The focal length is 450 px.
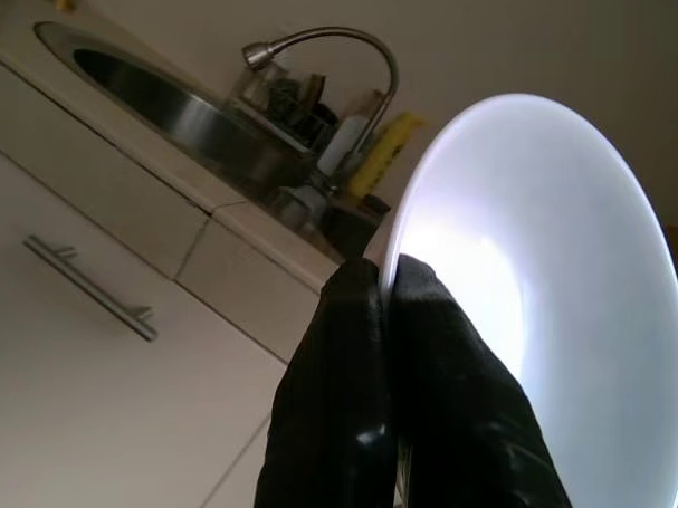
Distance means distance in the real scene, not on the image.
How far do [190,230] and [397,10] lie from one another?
0.685 metres

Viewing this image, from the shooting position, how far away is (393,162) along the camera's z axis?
0.913m

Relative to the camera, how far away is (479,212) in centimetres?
15.3

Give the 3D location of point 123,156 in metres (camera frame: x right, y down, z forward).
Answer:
(-0.191, -0.086, 0.397)

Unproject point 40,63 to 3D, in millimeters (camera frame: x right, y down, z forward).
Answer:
(-296, -189, 443)

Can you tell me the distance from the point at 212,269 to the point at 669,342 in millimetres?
336

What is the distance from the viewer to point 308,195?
0.686m

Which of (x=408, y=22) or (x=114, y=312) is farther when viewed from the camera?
(x=408, y=22)

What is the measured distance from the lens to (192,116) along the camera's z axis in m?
0.850

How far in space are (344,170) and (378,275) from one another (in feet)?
2.562

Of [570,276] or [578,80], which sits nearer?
[570,276]

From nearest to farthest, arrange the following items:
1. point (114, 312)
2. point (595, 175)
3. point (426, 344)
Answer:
point (426, 344)
point (595, 175)
point (114, 312)

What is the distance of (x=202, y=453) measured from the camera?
0.450 metres

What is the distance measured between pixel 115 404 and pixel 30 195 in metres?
0.219

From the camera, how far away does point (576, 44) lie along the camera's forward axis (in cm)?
82.7

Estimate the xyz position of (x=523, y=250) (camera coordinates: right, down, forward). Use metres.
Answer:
(0.067, -0.001, 0.164)

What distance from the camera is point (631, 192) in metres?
0.147

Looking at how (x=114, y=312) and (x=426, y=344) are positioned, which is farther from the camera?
(x=114, y=312)

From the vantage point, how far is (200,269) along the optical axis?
40.5 cm

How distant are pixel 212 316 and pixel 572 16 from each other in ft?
2.752

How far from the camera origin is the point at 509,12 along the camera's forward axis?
82.8cm

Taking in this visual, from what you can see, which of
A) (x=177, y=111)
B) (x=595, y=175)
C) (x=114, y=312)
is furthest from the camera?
(x=177, y=111)

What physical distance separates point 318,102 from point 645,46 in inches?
23.87
